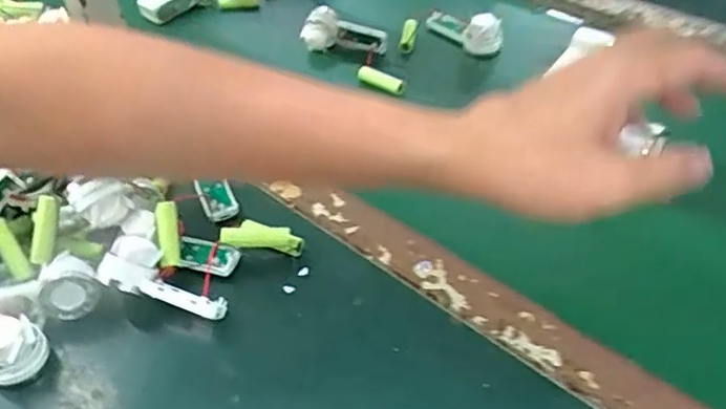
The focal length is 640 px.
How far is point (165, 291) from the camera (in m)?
0.439
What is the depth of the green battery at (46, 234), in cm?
47.3
